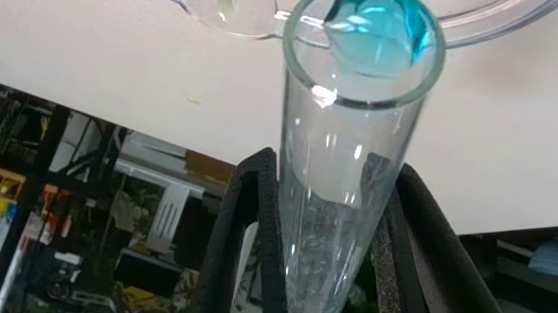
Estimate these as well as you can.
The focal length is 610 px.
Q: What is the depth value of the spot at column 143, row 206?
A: 113.3 inches from the camera.
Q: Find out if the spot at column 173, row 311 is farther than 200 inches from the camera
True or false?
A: False
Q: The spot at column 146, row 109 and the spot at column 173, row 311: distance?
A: ~99.8 inches
